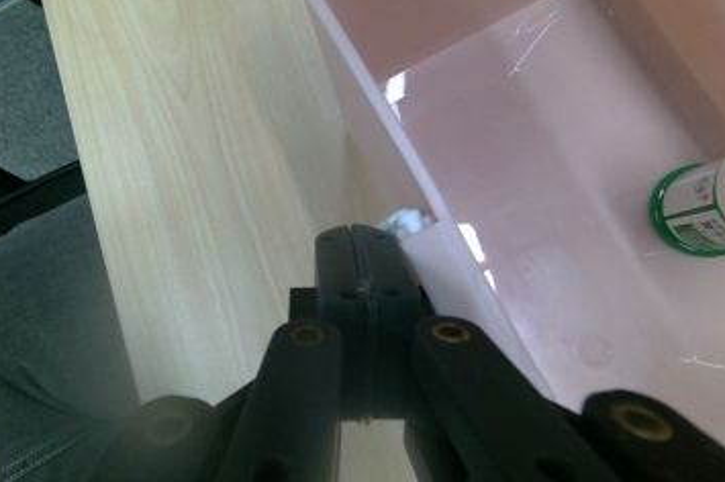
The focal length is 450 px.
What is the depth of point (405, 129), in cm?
21.6
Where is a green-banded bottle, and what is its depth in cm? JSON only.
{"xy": [701, 211], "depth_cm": 16.8}
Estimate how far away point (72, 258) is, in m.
0.320
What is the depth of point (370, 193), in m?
0.217
